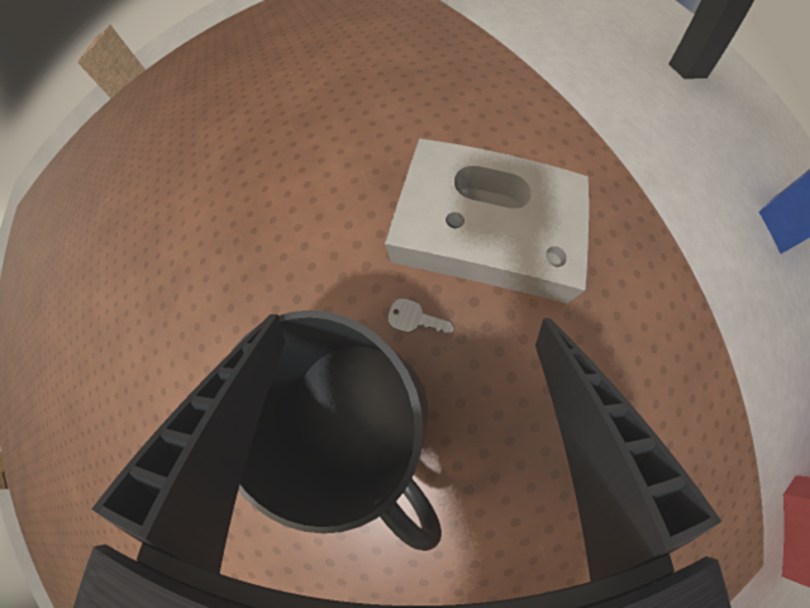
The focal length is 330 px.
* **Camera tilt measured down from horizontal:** 74 degrees
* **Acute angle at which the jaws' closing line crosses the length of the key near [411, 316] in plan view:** 18 degrees
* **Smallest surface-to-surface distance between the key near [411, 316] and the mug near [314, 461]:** 1.4 centimetres
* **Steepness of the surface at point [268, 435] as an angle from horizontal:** 90 degrees
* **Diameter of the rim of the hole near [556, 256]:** 1.4 centimetres
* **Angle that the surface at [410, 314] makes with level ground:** 0 degrees
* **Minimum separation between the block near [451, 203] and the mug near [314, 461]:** 5.7 centimetres
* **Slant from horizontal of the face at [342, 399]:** 0 degrees
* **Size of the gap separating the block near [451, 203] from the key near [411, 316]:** 2.4 centimetres
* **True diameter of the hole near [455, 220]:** 1.2 centimetres
